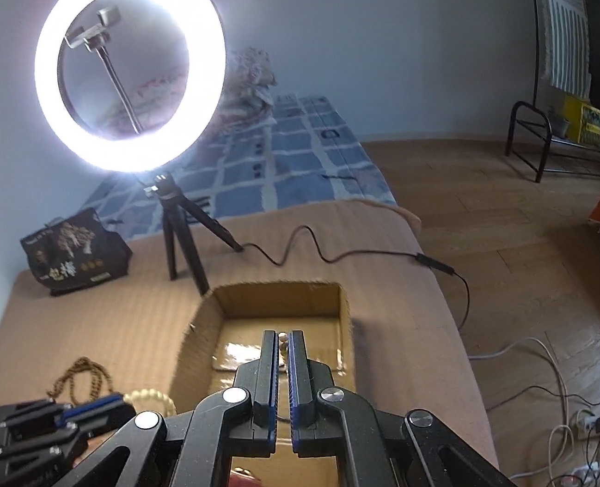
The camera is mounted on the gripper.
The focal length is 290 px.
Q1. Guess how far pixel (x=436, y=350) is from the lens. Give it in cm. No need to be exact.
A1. 30

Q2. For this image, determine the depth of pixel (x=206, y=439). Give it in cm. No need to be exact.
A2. 6

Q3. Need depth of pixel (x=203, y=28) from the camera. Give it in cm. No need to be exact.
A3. 19

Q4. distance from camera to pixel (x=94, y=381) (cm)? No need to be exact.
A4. 30

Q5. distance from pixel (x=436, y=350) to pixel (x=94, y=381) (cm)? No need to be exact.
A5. 48

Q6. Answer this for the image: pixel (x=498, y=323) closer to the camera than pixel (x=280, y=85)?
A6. yes

